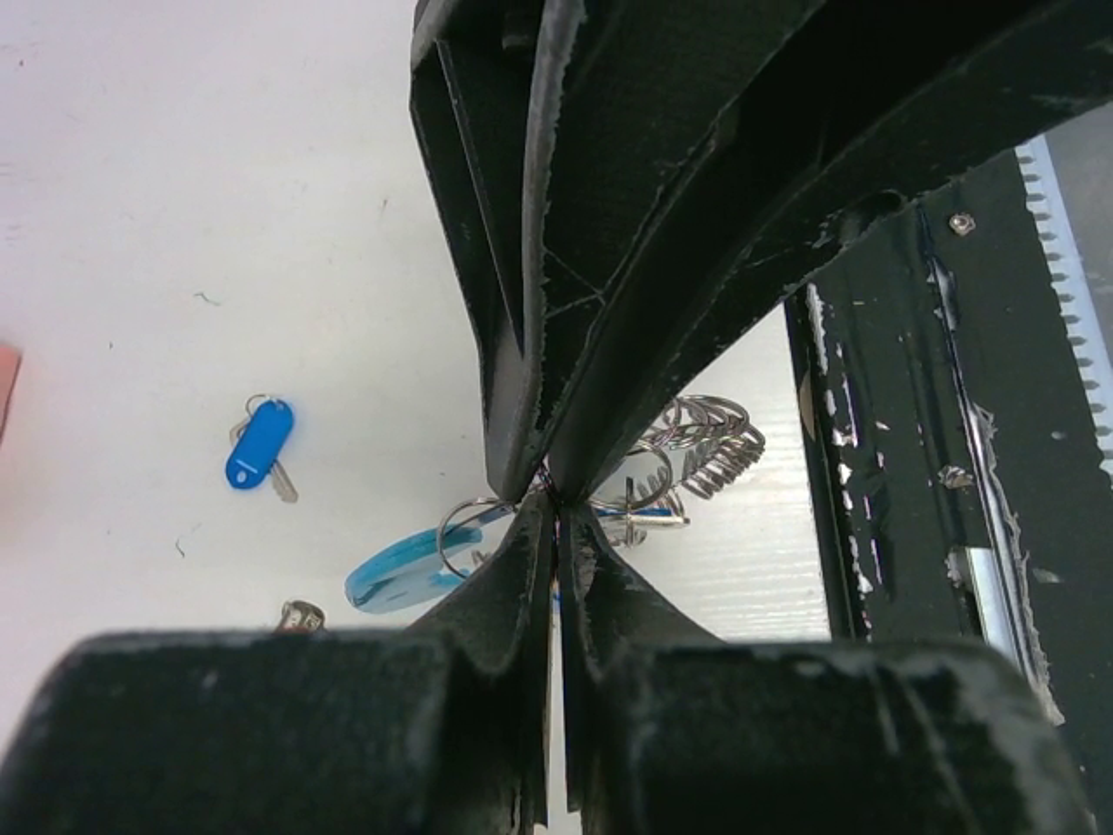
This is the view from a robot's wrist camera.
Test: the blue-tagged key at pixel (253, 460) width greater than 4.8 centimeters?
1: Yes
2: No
2

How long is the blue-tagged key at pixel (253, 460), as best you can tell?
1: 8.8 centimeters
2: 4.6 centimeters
2

